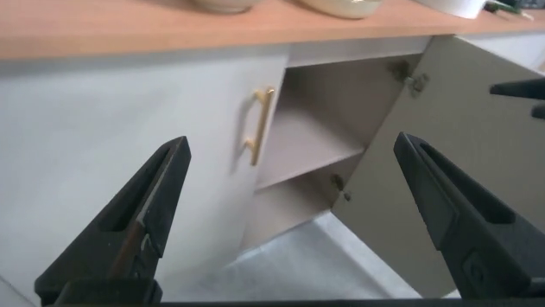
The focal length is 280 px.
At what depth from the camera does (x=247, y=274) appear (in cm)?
90.5

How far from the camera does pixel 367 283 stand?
0.977 metres

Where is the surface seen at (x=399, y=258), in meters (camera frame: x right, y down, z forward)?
(0.395, 0.325, 0.869)

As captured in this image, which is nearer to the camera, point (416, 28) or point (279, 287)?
point (416, 28)

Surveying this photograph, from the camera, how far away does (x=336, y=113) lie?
88.2 centimetres

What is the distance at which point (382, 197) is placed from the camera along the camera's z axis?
0.845 meters

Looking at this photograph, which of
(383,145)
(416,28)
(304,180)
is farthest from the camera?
(304,180)

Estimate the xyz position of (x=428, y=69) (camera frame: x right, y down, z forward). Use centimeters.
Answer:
(34.1, -18.3, 61.2)

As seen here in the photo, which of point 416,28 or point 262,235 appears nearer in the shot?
point 416,28

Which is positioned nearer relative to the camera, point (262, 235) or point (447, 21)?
point (447, 21)

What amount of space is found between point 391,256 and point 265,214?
0.424 meters

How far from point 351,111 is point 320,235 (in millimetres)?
506

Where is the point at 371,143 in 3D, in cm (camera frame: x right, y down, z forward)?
(28.5, -2.8, 81.1)

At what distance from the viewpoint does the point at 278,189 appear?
3.351ft

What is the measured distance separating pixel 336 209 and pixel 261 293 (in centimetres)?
37.5

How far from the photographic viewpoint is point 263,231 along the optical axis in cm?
89.3

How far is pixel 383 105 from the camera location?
0.739 meters

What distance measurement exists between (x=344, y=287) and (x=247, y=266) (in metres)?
0.336

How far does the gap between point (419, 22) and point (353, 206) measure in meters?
0.622

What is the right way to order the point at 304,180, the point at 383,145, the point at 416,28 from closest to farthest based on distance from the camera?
the point at 416,28
the point at 383,145
the point at 304,180

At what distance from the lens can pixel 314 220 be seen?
1.132 metres

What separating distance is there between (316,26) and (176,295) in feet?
2.590

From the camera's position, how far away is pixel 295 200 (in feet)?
3.347
